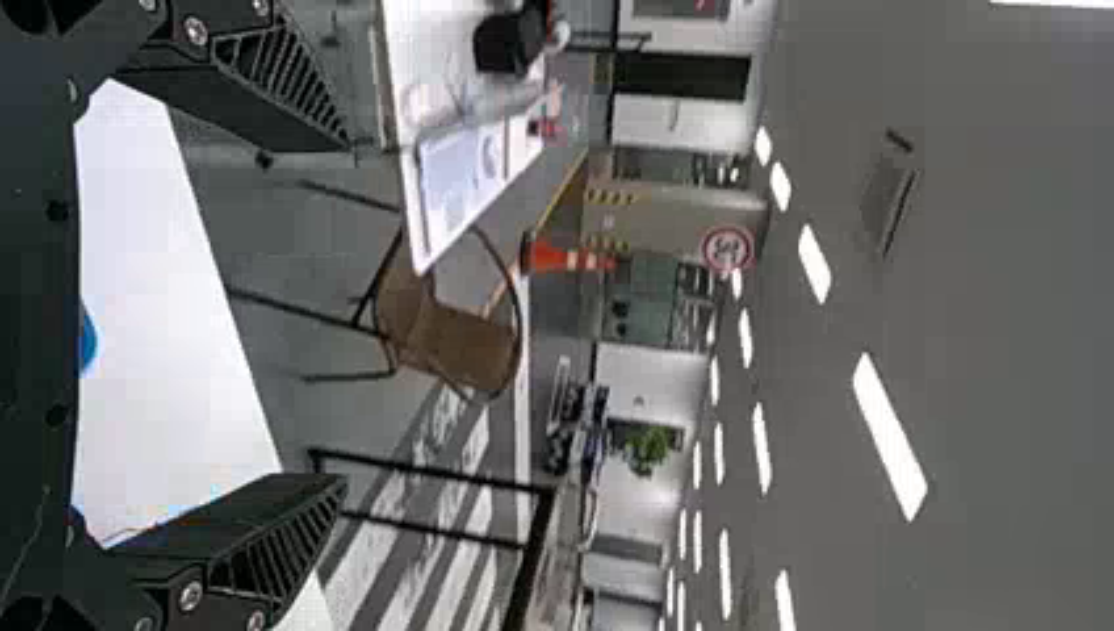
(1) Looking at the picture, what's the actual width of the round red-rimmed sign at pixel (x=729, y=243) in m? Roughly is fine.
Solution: about 0.4 meters
